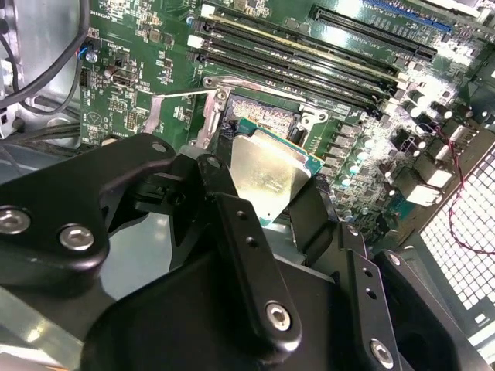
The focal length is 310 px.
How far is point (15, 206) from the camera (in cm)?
6.4
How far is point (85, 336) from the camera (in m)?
0.057
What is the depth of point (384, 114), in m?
0.228
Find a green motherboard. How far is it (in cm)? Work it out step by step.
Pixel: (361, 63)
Edge pixels: (91, 18), (431, 132)
Size in pixels = √((431 - 91)² + (132 - 18)²) = 359 px
True size ≈ 26.6 cm
Depth = focal length × true size / size in pixels = 310 × 26.6 / 359 = 23.0 cm
